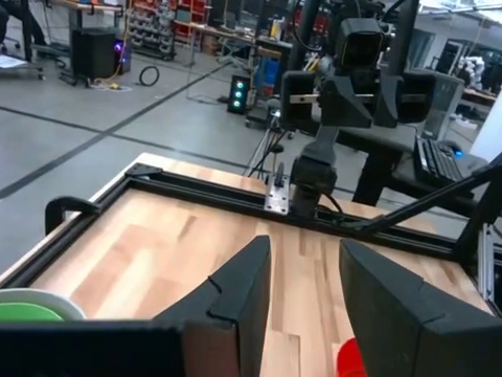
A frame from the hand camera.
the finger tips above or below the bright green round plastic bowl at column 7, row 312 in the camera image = above
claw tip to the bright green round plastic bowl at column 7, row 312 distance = 0.357 m
